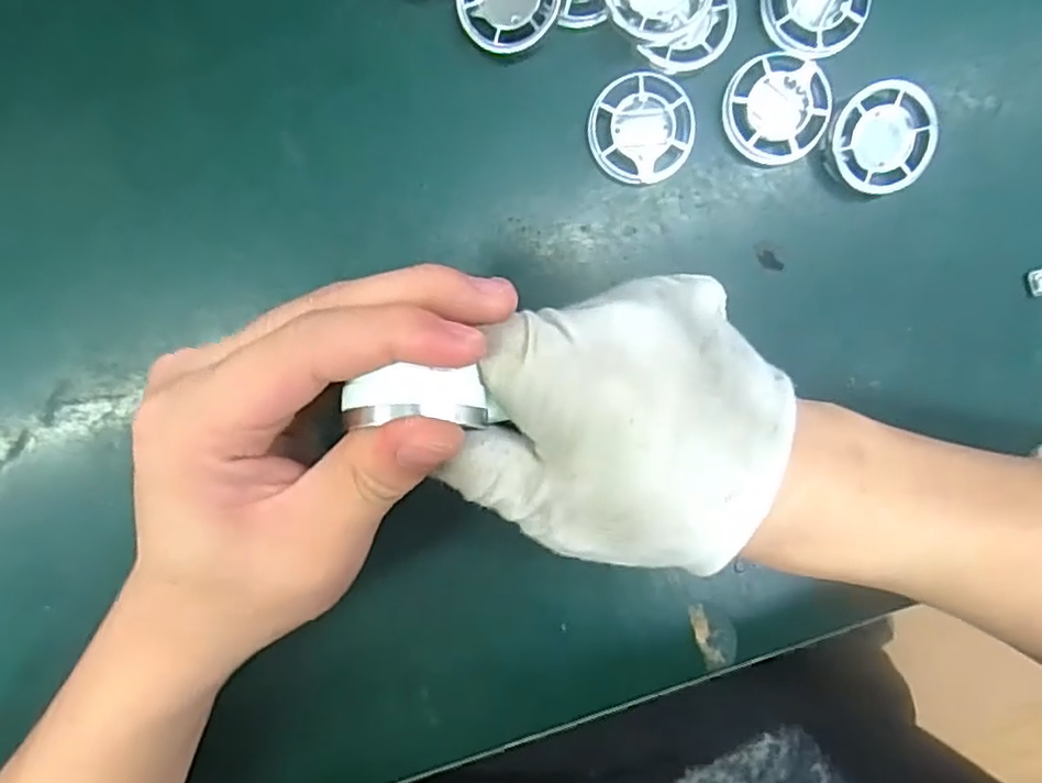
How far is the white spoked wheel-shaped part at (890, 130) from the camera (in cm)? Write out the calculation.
Endpoints: (885, 79), (885, 195)
Actual size: about 4.3 cm
Size in the image = 195 - 79 = 116 px
Focal length: about 700 px
Depth = focal length * actual size / size in the image = 700 * 4.3 / 116 = 25.9 cm
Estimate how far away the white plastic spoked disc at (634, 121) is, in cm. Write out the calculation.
Endpoints: (641, 71), (641, 185)
Actual size: about 4.3 cm
Size in the image = 185 - 71 = 114 px
Depth = focal length * actual size / size in the image = 700 * 4.3 / 114 = 26.4 cm
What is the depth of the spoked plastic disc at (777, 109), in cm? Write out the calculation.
Endpoints: (776, 51), (776, 166)
Actual size: about 4.3 cm
Size in the image = 166 - 51 = 115 px
Depth = focal length * actual size / size in the image = 700 * 4.3 / 115 = 26.2 cm
